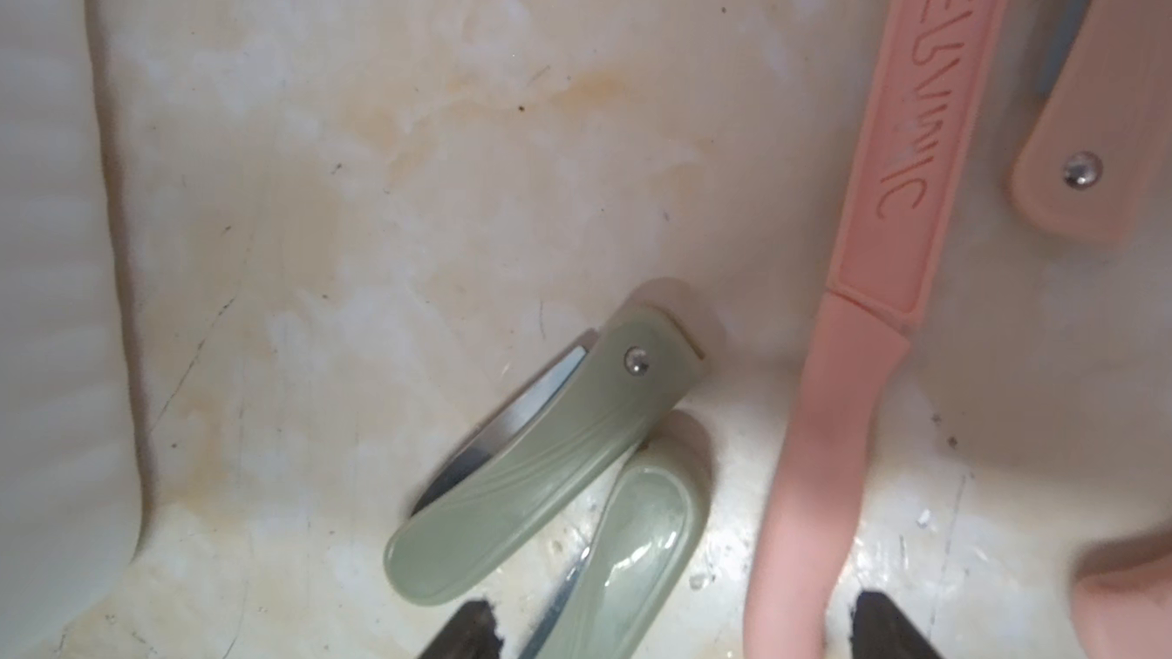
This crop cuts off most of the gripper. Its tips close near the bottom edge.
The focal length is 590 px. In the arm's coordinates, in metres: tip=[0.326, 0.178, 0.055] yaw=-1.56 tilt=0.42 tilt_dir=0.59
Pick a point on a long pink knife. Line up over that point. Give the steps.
Long pink knife: pixel (886, 207)
Going straight down, the gripper lands at: (706, 535)
Error right in the image ≈ 0.035 m
Error up in the image ≈ 0.068 m
Image right, in the arm's axes = (cos(yaw), sin(yaw)) = (cos(-1.56), sin(-1.56)) = (0.011, -1.000)
Image up, in the arm's axes = (-sin(yaw), cos(yaw)) = (1.000, 0.011)
Move = error right × image right + error up × image up = 0.035 × (0.011, -1.000) + 0.068 × (1.000, 0.011) = (0.068, -0.034) m
Goal = tip + move = (0.326, 0.178) + (0.068, -0.034) = (0.394, 0.144) m
Length of the move = √(0.068² + (-0.034)²) = 0.076 m
Already lined up (within 0.02 m)? 0.076 ≥ 0.02, so no
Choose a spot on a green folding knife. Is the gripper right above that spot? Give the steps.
Green folding knife: pixel (613, 593)
Going straight down, the gripper lands at: (706, 535)
Error right in the image ≈ -0.022 m
Error up in the image ≈ -0.017 m
Image right, in the arm's axes = (cos(yaw), sin(yaw)) = (cos(-1.56), sin(-1.56)) = (0.011, -1.000)
Image up, in the arm's axes = (-sin(yaw), cos(yaw)) = (1.000, 0.011)
Move = error right × image right + error up × image up = -0.022 × (0.011, -1.000) + (-0.017) × (1.000, 0.011) = (-0.017, 0.022) m
Goal = tip + move = (0.326, 0.178) + (-0.017, 0.022) = (0.309, 0.200) m
Length of the move = √((-0.017)² + 0.022²) = 0.028 m
Lined up (within 0.02 m)? 0.028 ≥ 0.02, so no
